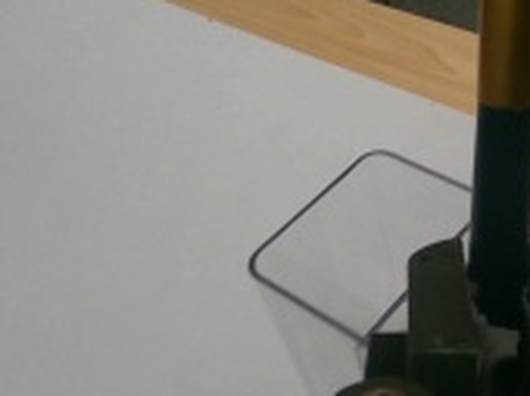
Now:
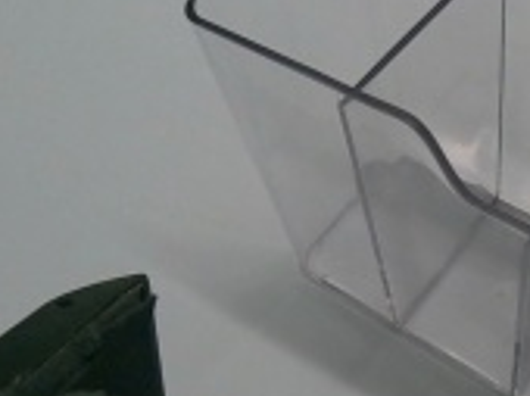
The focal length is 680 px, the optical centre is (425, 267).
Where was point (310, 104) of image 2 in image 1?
[335, 346]
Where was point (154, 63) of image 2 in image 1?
[209, 239]
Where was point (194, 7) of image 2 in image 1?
[255, 264]
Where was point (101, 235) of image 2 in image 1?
[160, 392]
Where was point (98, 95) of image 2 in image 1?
[162, 265]
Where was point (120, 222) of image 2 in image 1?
[176, 381]
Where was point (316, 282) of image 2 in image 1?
out of view
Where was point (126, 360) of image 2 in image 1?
on the gripper
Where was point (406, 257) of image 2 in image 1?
out of view
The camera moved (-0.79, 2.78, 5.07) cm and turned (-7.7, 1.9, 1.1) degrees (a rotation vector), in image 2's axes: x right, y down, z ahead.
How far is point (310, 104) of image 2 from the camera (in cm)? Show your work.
Match in image 1: (335, 346)
Lens distortion: small
Corrected for the turn = (335, 346) rotated by (7.7, -1.9, -1.1) degrees = (313, 256)
Parallax in y = 256 - 104 = 152 px
Pixels from centre = 256 - 267 = -11 px
Depth = (focal length * move down - pixels from centre * move ahead) / parallax = (680 * 2.78 - (-11) * 5.07) / 152 = (1890.4 - (-55.77)) / 152 = 1946.17 / 152 = 12.8 cm
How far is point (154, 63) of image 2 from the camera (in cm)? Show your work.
Match in image 1: (209, 239)
Lens distortion: small
Corrected for the turn = (209, 239) rotated by (7.7, -1.9, -1.1) degrees = (179, 150)
Parallax in y = 150 - 63 = 87 px
Pixels from centre = 150 - 267 = -117 px
Depth = (focal length * move down - pixels from centre * move ahead) / parallax = (680 * 2.78 - (-117) * 5.07) / 87 = (1890.4 - (-593.19)) / 87 = 2483.59 / 87 = 28.5 cm
